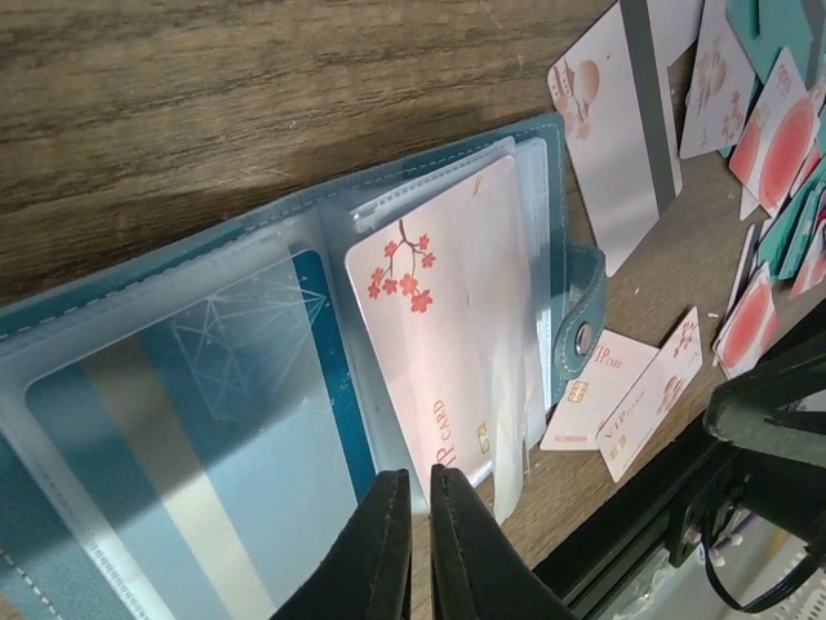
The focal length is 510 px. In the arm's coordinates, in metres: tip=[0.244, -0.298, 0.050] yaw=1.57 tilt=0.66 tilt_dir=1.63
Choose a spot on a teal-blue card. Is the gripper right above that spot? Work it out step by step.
Teal-blue card: at (767, 26)
Spot straight below the gripper: (336, 421)
Gap right in the picture ≈ 0.208 m
Gap up in the picture ≈ 0.096 m
Picture right, in the arm's axes = (cos(yaw), sin(yaw)) = (cos(1.57), sin(1.57)) = (0.001, 1.000)
Picture up, in the arm's axes = (-sin(yaw), cos(yaw)) = (-1.000, 0.001)
Move = gap right * picture right + gap up * picture up = 0.208 * (0.001, 1.000) + 0.096 * (-1.000, 0.001) = (-0.096, 0.208) m
Target = tip + move = (0.244, -0.298) + (-0.096, 0.208) = (0.148, -0.090) m
Distance to move = sqrt((-0.096)^2 + 0.208^2) = 0.229 m
Lined up (within 0.02 m)? 0.229 >= 0.02, so no
